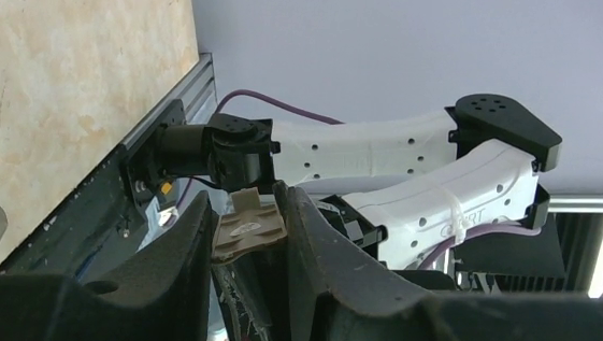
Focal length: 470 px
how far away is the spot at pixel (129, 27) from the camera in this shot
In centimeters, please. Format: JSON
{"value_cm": 48.2}

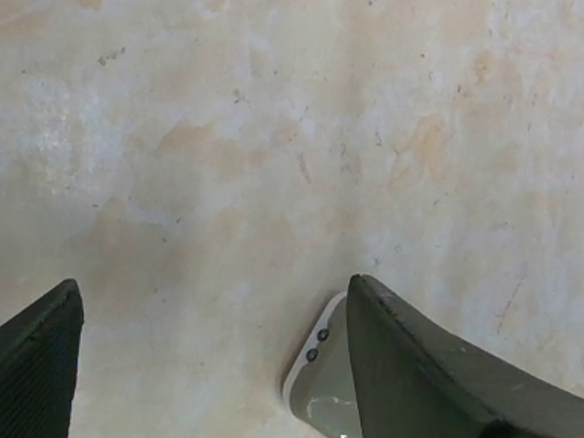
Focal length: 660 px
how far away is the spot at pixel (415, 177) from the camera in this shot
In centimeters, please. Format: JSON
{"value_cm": 27.1}

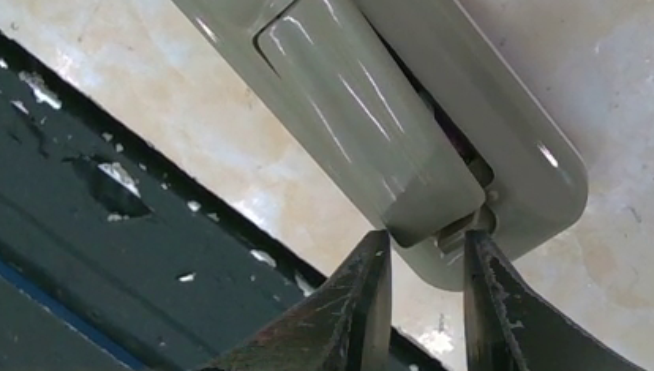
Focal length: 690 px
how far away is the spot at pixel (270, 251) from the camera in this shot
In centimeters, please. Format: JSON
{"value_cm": 20.1}

